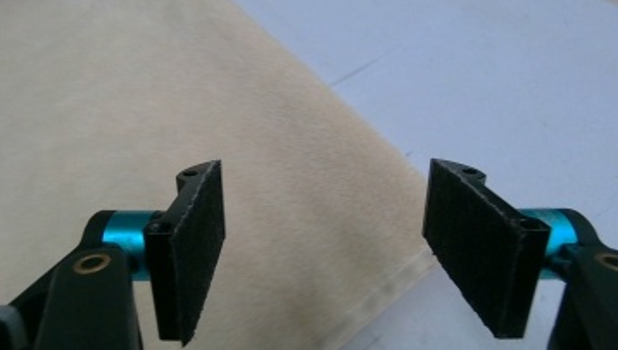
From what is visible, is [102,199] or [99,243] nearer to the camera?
[99,243]

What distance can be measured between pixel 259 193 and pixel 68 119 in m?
0.117

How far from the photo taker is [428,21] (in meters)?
0.244

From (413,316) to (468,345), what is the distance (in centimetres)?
2.2

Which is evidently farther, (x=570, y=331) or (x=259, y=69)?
(x=259, y=69)

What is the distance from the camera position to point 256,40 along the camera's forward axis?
0.761 feet

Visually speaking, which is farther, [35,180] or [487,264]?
[35,180]

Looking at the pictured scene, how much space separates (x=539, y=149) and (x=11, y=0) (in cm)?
35.3

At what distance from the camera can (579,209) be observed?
176 mm

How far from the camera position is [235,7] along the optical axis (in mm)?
249

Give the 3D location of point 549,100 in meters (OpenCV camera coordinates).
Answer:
(0.130, -0.040, 0.210)

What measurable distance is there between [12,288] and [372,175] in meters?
0.164

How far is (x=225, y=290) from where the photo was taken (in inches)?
6.00

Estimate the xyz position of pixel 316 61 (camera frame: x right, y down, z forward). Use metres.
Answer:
(0.004, -0.068, 0.223)

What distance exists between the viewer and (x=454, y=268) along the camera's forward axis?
0.091 meters

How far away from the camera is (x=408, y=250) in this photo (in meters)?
0.163

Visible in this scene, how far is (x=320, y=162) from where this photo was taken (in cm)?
18.6

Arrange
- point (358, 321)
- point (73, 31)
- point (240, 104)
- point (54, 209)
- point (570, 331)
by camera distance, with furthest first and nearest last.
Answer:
point (73, 31) → point (240, 104) → point (54, 209) → point (358, 321) → point (570, 331)

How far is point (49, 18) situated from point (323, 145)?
0.214 m

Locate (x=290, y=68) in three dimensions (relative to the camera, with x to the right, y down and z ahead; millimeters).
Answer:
(-11, -63, 220)

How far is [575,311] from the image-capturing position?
0.216 feet

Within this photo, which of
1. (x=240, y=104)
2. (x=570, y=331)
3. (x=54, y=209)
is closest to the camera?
(x=570, y=331)

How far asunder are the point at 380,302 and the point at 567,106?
0.151 m
